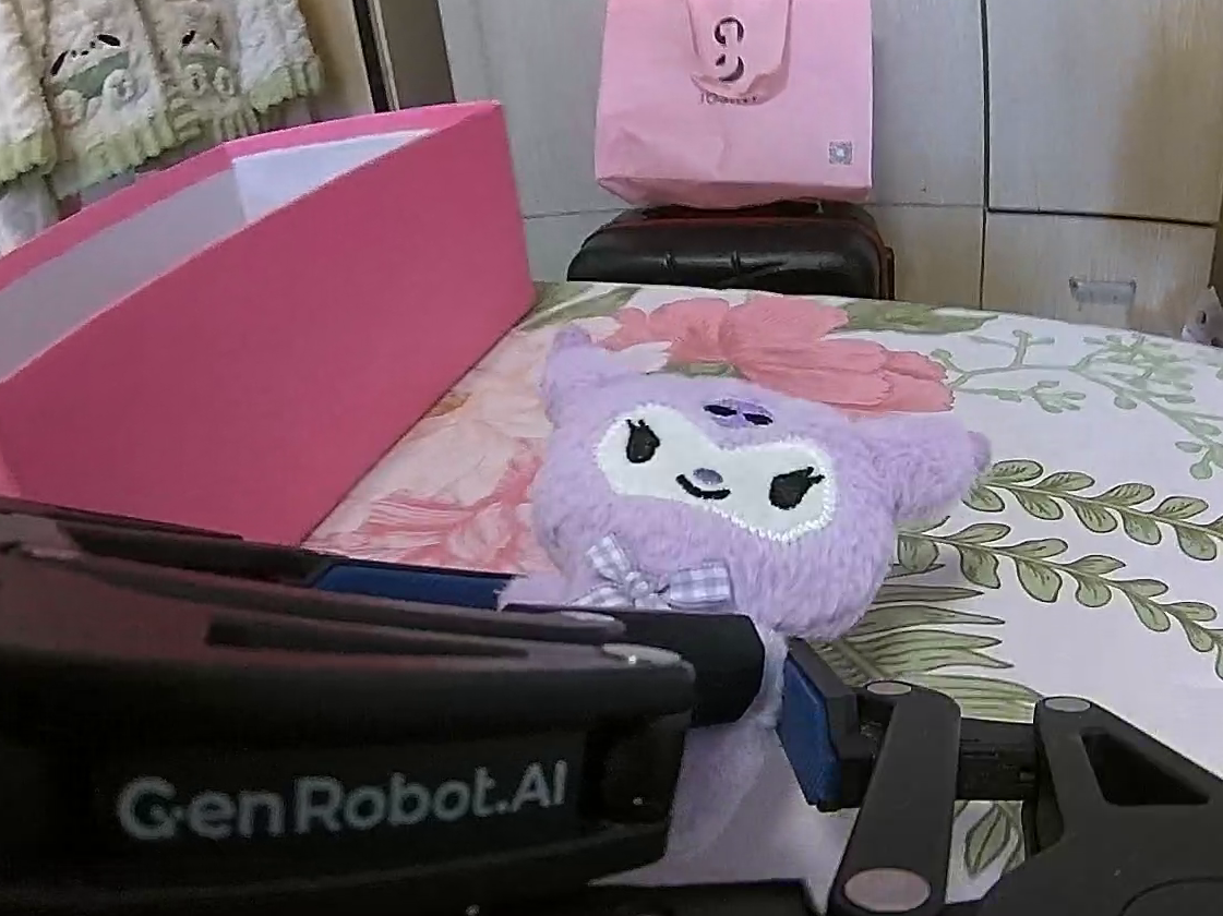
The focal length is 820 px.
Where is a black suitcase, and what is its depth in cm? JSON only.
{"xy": [731, 257], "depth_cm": 84.7}
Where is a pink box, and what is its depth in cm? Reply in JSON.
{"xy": [251, 377], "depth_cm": 23.7}
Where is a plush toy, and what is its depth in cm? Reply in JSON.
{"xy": [720, 497], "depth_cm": 14.4}
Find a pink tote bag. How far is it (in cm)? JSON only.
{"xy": [731, 105], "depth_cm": 83.3}
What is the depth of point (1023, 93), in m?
0.852
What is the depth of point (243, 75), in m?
0.986
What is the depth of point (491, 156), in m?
0.356
